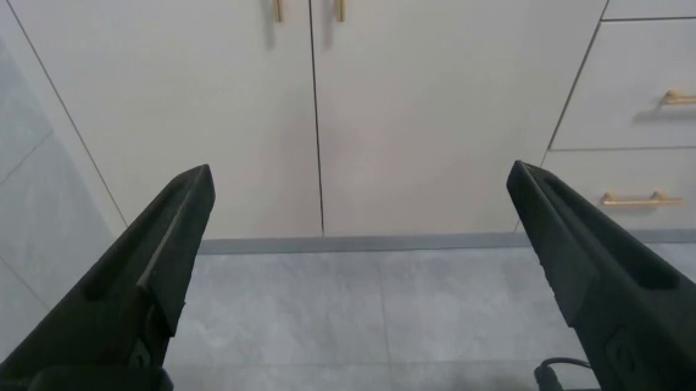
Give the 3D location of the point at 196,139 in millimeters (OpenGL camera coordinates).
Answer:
(-260, 96, -657)

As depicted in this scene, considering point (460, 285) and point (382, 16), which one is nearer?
point (382, 16)

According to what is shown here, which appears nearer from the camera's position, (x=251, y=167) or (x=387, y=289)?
(x=251, y=167)

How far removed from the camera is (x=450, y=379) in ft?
2.48

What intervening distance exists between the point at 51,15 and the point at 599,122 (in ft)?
2.81

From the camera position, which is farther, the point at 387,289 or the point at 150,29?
the point at 387,289

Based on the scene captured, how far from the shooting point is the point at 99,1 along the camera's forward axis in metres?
0.49

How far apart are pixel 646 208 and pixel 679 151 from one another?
0.518ft

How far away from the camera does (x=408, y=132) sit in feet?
2.22

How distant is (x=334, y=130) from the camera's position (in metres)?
0.66

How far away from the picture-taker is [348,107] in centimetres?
63.4

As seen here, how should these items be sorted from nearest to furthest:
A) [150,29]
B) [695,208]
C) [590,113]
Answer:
[150,29], [590,113], [695,208]

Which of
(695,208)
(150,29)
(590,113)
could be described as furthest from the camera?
(695,208)

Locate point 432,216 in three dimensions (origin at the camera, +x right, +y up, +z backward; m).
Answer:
(0.175, -0.043, -0.833)

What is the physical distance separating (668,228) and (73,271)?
123.9cm

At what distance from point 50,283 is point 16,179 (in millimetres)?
176

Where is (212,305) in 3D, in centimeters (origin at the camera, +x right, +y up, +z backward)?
(-30.5, -24.6, -86.1)

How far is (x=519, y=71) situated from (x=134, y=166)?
2.198ft

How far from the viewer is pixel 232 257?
0.95 m

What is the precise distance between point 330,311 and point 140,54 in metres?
0.61

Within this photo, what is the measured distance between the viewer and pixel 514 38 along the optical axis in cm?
57.0

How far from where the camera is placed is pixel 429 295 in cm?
88.5

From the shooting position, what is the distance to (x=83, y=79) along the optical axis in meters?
0.56
